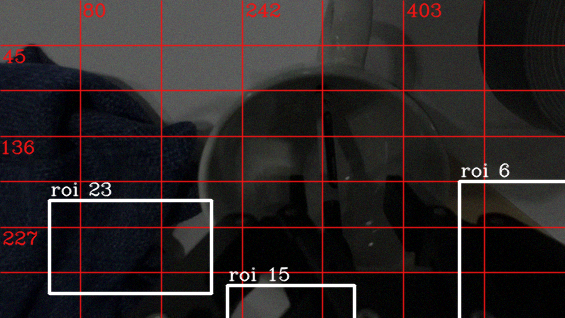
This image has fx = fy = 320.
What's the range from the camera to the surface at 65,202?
about 0.200 meters
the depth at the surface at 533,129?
about 0.229 meters
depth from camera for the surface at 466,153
about 0.237 meters
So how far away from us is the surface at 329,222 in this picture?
about 0.170 meters
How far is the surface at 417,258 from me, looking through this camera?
about 0.129 meters
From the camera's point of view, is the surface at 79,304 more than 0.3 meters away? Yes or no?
no
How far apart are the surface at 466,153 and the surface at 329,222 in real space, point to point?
about 0.134 meters
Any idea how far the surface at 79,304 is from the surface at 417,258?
about 0.213 meters
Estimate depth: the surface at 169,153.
about 0.189 meters
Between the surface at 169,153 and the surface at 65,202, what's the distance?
about 0.075 meters
